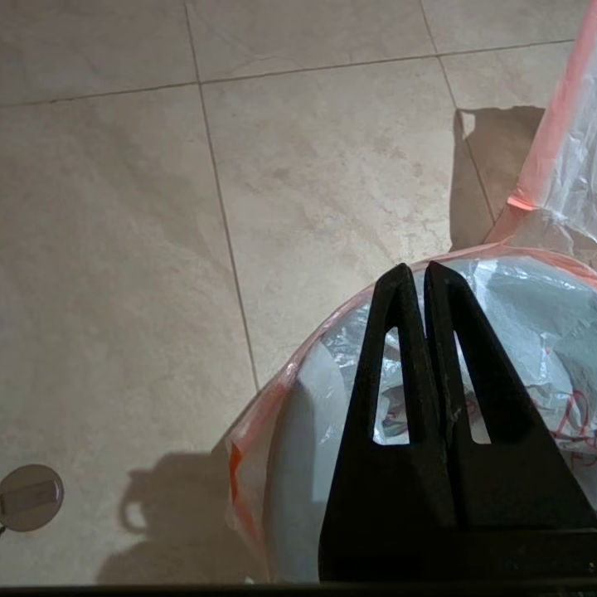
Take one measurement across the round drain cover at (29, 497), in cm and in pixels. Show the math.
Real size ≈ 5.8 cm
Endpoints: (29, 465), (29, 530)
Size in pixels = 530 − 465 = 65 px
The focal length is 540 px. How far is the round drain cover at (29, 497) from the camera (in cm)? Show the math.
Distance = focal length × real size / size in pixels = 540 × 5.8 / 65 = 48.2 cm
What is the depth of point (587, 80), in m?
0.409
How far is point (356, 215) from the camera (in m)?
0.641
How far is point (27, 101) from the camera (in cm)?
62.8
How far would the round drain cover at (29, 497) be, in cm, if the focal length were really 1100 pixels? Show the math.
Distance = focal length × real size / size in pixels = 1100 × 5.8 / 65 = 98.2 cm
